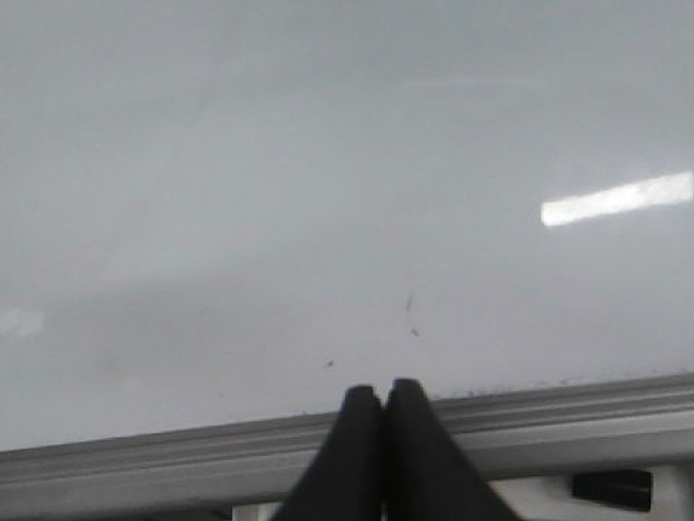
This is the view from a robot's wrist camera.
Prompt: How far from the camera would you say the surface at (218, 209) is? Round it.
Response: Estimated at 0.18 m.

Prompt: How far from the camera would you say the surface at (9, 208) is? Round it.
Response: Estimated at 0.19 m.

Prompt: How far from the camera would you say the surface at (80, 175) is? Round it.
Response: Estimated at 0.18 m.

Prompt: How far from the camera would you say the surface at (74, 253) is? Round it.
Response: Estimated at 0.19 m.

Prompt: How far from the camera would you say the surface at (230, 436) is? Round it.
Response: Estimated at 0.18 m.

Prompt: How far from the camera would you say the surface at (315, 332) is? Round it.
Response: Estimated at 0.18 m.

